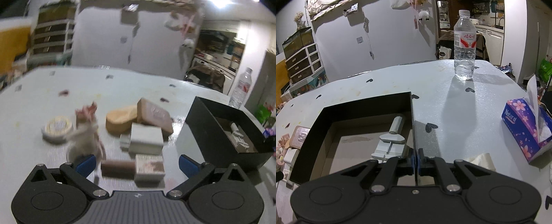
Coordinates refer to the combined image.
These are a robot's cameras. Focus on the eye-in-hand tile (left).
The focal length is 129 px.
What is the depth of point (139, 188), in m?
0.153
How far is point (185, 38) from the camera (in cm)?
91.7
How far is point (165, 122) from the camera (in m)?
0.240
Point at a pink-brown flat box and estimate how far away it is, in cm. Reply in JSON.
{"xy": [155, 115], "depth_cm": 23.4}
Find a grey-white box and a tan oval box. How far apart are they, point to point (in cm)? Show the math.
Grey-white box: at (147, 139), depth ≈ 18.8 cm
Tan oval box: at (121, 119), depth ≈ 22.0 cm
Gap across the image ≈ 5.3 cm
Depth gap = 22.0 - 18.8 = 3.2 cm
Straight-line distance = √(gap across the image² + depth gap²) = √(5.3² + 3.2²) = 6.2 cm
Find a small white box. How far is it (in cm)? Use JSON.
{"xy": [149, 168], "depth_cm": 15.6}
